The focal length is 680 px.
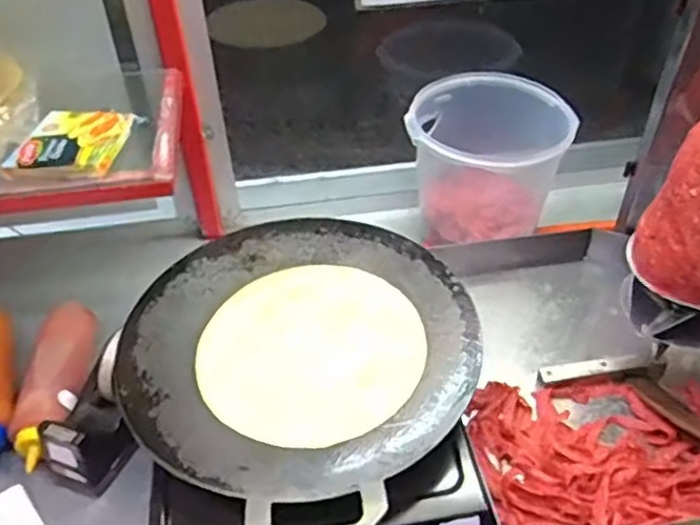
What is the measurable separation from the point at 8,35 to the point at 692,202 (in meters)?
0.78

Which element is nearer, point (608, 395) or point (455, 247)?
point (608, 395)

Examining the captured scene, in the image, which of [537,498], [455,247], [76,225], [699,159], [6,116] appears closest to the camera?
[699,159]

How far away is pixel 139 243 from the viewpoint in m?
0.98

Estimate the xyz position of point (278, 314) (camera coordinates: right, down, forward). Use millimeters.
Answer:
(-71, 52, 694)

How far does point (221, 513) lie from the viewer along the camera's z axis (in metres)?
0.55

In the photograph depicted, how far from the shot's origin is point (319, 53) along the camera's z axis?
3.592 feet

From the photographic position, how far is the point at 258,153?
1.23m

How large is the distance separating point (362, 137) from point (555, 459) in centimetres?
67.2

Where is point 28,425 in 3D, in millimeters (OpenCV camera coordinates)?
(-327, 167, 724)

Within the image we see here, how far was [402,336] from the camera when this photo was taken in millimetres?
658

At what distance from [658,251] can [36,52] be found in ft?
2.43

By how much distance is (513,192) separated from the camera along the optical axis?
0.92 m

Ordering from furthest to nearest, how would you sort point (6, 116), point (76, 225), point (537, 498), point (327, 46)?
1. point (327, 46)
2. point (76, 225)
3. point (6, 116)
4. point (537, 498)

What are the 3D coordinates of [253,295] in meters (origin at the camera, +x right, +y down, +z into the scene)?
(-0.098, 0.033, 0.709)

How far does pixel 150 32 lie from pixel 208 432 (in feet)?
1.61

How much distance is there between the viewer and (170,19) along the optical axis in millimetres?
812

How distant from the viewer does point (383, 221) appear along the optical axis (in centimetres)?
102.2

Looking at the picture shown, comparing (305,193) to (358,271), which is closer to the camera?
(358,271)

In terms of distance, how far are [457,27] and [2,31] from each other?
61.4cm

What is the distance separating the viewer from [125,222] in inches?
39.52

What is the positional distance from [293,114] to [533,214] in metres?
0.47

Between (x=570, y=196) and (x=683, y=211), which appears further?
(x=570, y=196)
